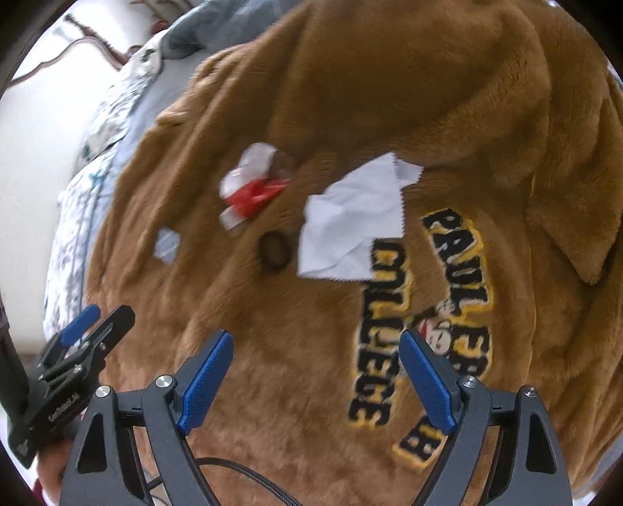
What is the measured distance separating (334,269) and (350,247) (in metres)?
0.025

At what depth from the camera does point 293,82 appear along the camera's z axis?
0.589 ft

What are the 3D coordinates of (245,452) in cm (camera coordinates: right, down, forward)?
(-7.9, 21.2, 20.8)

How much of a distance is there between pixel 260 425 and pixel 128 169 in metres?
0.495

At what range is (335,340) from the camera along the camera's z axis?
0.694ft

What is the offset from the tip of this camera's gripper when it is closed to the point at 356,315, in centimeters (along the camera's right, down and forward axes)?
(3.7, 0.6, 8.1)

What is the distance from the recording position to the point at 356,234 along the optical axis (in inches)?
8.41

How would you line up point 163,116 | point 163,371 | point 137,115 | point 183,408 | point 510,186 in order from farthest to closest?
point 137,115 → point 163,116 → point 163,371 → point 510,186 → point 183,408

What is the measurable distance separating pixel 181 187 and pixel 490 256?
354mm

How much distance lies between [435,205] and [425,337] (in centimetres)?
12.1

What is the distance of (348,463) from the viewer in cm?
17.9

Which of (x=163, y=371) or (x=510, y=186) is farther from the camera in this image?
(x=163, y=371)

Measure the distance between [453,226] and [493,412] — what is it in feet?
0.575

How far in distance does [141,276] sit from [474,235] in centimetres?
43.0

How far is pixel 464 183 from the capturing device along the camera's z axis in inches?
7.18

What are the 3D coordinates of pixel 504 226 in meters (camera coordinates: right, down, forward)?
(0.179, -0.039, 0.171)

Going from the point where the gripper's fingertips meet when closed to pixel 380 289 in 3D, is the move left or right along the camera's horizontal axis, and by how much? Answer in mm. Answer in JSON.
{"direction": "right", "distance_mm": 58}

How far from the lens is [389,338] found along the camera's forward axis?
0.199 meters

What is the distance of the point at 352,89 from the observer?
163 mm

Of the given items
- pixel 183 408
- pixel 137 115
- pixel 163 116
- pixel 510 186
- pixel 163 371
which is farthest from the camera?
pixel 137 115

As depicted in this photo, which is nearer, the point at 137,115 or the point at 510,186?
the point at 510,186

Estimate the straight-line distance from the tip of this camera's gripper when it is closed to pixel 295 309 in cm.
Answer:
9.9

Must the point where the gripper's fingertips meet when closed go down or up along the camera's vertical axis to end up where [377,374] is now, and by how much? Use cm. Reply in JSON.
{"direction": "down", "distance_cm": 6.0}

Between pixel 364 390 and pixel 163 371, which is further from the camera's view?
pixel 163 371

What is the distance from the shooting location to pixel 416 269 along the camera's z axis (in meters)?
0.200

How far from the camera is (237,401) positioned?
0.223 m

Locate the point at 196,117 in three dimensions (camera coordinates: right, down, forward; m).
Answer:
(-0.186, -0.239, 0.292)
